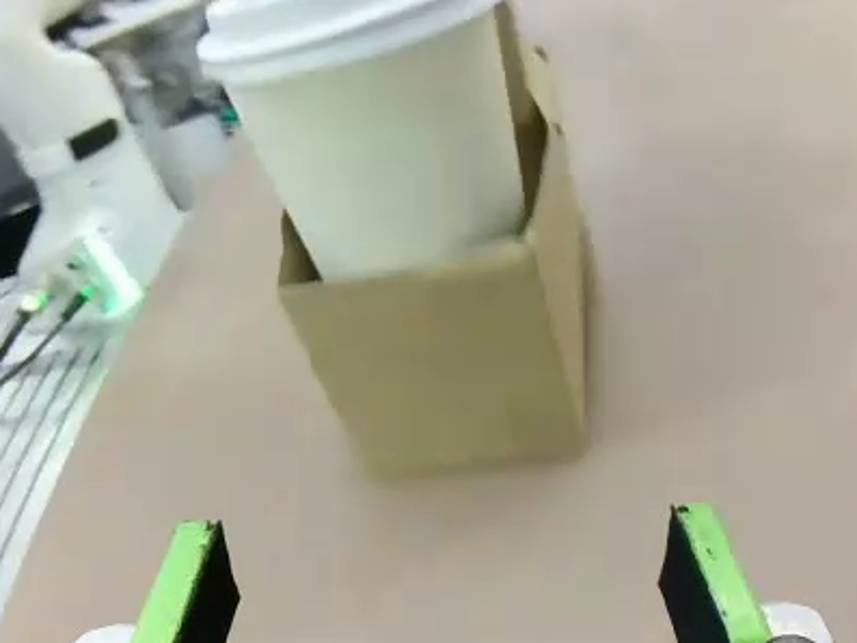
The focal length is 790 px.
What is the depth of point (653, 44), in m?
0.561
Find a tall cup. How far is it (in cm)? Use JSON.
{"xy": [355, 63], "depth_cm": 18.2}
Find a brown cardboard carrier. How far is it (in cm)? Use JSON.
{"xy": [447, 365], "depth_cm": 25.2}
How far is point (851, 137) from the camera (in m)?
0.379
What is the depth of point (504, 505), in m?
0.266
